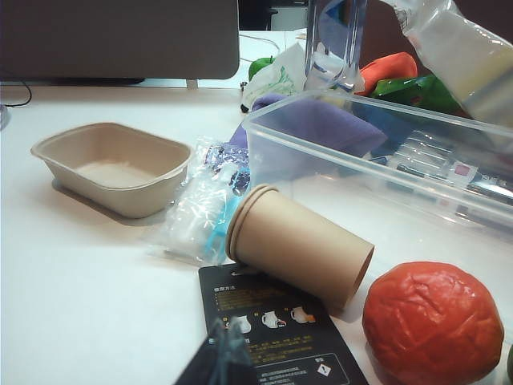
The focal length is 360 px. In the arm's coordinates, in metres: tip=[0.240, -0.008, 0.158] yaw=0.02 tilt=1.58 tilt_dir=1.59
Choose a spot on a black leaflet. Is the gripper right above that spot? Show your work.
Black leaflet: at (276, 329)
Where the gripper would land: below the image
Error right in the image ≈ 0.019 m
Error up in the image ≈ 0.116 m
Image right, in the arm's axes = (cos(yaw), sin(yaw)) = (cos(0.02), sin(0.02)) = (1.000, 0.020)
Image up, in the arm's axes = (-sin(yaw), cos(yaw)) = (-0.020, 1.000)
Move = error right * image right + error up * image up = 0.019 * (1.000, 0.020) + 0.116 * (-0.020, 1.000) = (0.017, 0.116) m
Target = tip + move = (0.240, -0.008) + (0.017, 0.116) = (0.257, 0.108) m
Length of the move = sqrt(0.017^2 + 0.116^2) = 0.117 m
Lined up (within 0.02 m)? 0.117 >= 0.02, so no
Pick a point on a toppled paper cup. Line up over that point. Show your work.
Toppled paper cup: at (300, 245)
Where the gripper would land: below the image
Error right in the image ≈ 0.037 m
Error up in the image ≈ 0.149 m
Image right, in the arm's axes = (cos(yaw), sin(yaw)) = (cos(0.02), sin(0.02)) = (1.000, 0.020)
Image up, in the arm's axes = (-sin(yaw), cos(yaw)) = (-0.020, 1.000)
Move = error right * image right + error up * image up = 0.037 * (1.000, 0.020) + 0.149 * (-0.020, 1.000) = (0.034, 0.150) m
Target = tip + move = (0.240, -0.008) + (0.034, 0.150) = (0.274, 0.142) m
Length of the move = sqrt(0.034^2 + 0.150^2) = 0.154 m
Lined up before the move (within 0.02 m)? 0.154 >= 0.02, so no
